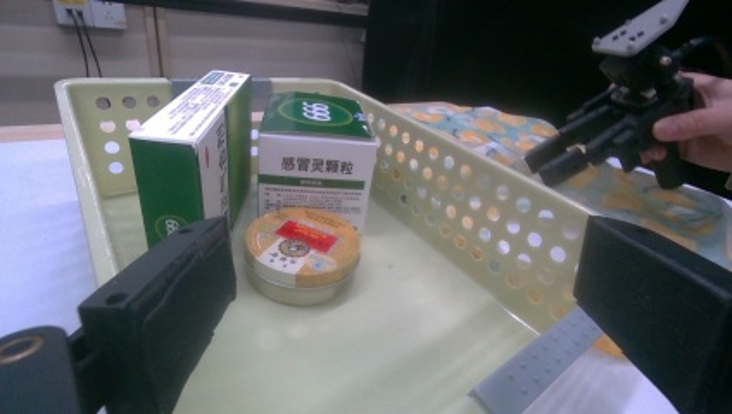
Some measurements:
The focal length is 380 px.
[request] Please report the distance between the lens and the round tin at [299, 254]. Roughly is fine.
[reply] Maybe 22 centimeters.
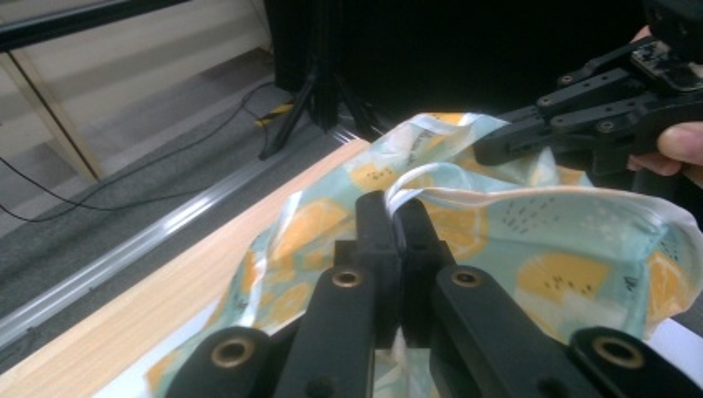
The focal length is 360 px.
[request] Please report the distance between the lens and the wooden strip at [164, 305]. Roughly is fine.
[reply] Maybe 45 centimeters.
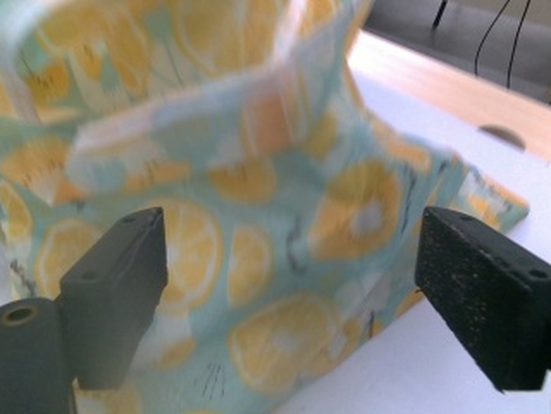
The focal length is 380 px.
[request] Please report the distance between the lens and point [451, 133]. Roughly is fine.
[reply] Maybe 35 centimeters.
